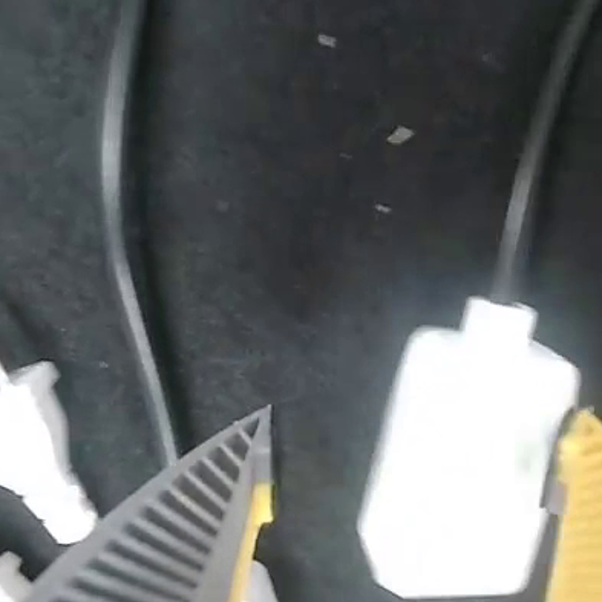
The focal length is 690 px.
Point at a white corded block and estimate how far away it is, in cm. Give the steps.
Location: (451, 526)
Opposite edges: (433, 596), (506, 305)
Size in the image = √((506 - 433)² + (596 - 305)²) = 300 px
True size ≈ 5.6 cm
Depth = focal length · true size / size in the image = 690 · 5.6 / 300 = 12.9 cm
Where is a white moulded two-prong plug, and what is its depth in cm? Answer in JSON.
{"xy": [5, 423], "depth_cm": 12.5}
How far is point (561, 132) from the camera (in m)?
0.115
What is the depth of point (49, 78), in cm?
11.4
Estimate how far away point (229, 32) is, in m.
0.111
